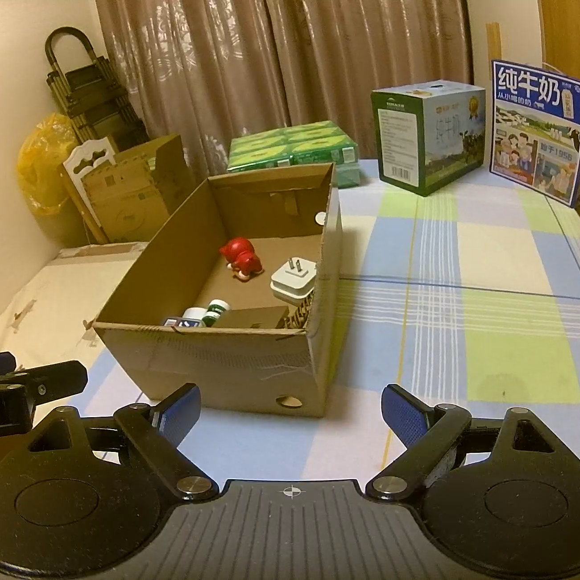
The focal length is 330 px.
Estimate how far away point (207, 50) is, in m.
1.29
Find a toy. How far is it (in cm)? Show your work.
Position in the image: (241, 256)
Opposite edges: (231, 239), (251, 276)
Size in pixels = sqrt((251 - 231)^2 + (276 - 239)^2) = 42 px
Physical size ≈ 6.5 cm
Distance from the camera = focal length * physical size / size in pixels = 330 * 6.5 / 42 = 51.1 cm
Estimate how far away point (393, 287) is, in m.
0.44
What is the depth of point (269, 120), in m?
1.53
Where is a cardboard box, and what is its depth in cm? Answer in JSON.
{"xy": [243, 369], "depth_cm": 27.3}
